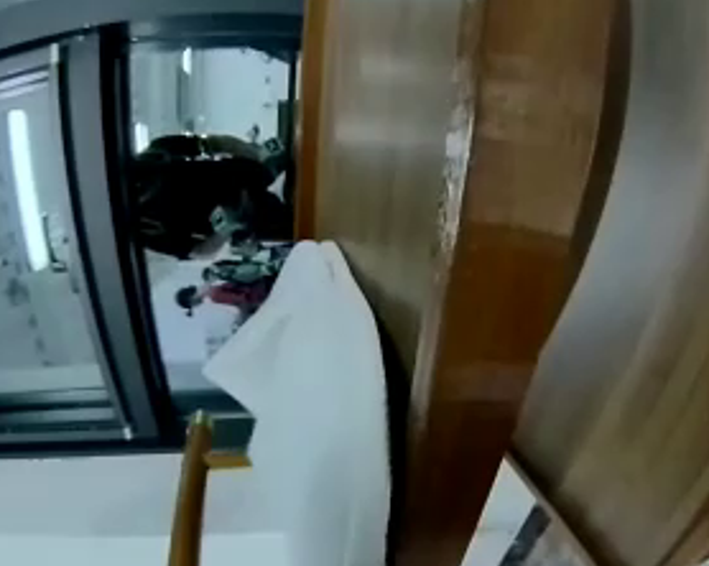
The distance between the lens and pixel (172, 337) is 42.8 inches.
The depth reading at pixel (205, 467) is 12.9 inches.
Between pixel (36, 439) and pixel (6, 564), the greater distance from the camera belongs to pixel (36, 439).
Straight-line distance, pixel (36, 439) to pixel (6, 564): 12.7 inches.
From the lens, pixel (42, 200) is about 27.5 inches away.
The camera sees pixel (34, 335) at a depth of 33.0 inches.
